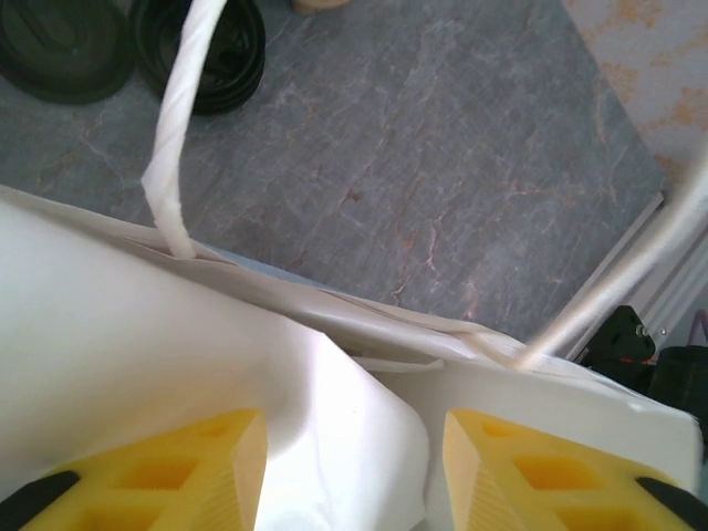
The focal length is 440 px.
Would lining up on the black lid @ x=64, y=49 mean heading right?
no
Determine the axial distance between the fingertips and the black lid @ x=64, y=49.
~24.9 centimeters
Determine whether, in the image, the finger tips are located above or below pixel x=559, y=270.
below
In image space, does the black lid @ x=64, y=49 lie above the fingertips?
yes
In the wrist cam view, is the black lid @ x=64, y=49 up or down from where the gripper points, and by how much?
7.7 centimeters up
